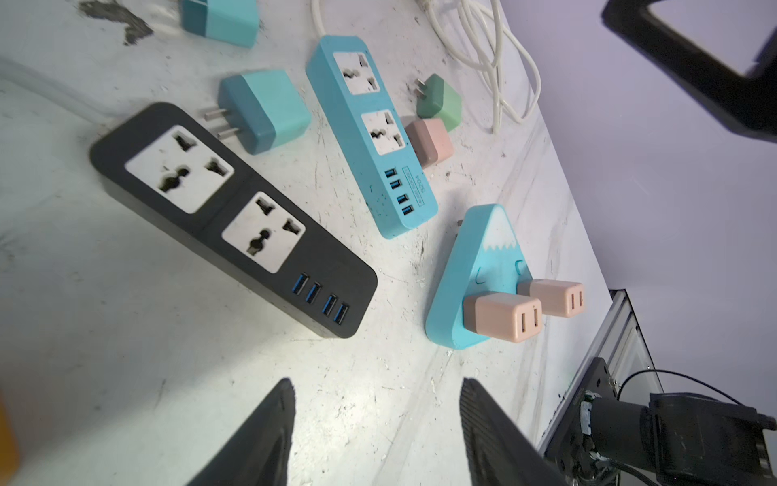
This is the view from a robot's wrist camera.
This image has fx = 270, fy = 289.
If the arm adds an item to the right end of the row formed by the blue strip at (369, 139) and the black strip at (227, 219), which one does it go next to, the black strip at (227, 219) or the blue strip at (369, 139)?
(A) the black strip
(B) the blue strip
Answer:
B
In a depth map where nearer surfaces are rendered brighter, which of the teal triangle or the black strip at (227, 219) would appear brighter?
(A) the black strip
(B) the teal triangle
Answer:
A
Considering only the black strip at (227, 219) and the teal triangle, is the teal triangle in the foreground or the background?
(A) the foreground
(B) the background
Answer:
B
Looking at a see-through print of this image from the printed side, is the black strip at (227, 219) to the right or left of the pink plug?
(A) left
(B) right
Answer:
A
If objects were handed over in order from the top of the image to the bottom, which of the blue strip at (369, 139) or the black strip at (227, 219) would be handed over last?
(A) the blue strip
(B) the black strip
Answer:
B
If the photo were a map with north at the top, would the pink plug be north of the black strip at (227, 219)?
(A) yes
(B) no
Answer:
B
